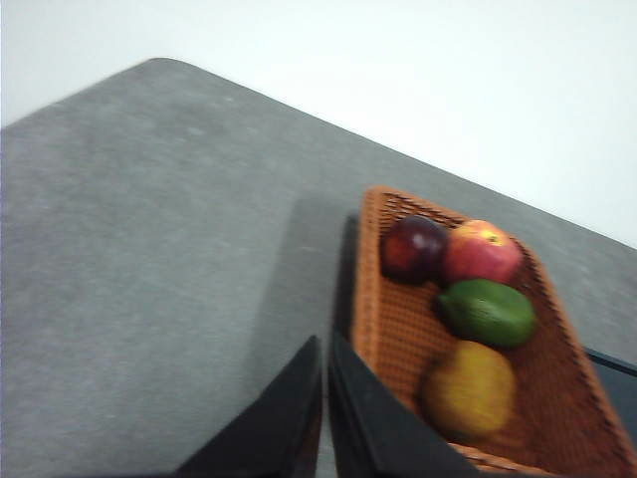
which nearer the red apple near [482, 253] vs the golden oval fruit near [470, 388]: the golden oval fruit
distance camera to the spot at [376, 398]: 8.7 cm
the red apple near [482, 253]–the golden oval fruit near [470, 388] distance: 15.0 cm
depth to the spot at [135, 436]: 24.4 cm
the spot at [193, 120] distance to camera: 55.9 cm
